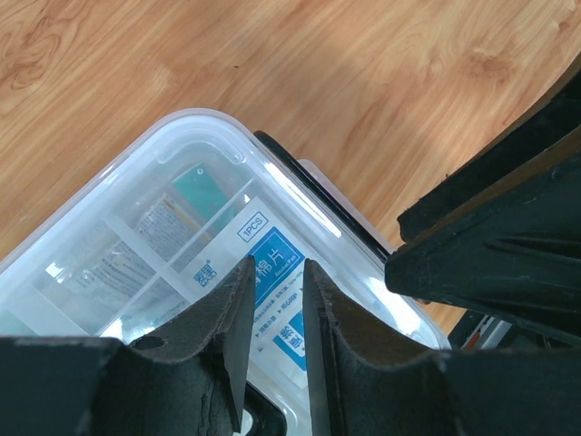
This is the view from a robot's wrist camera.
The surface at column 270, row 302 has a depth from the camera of 0.171 m.
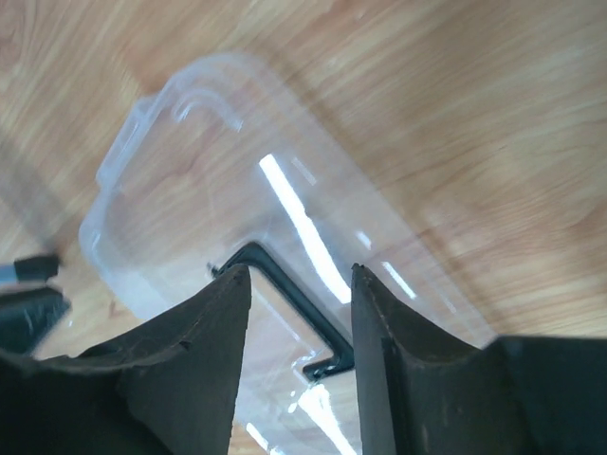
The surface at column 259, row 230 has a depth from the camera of 0.207 m.
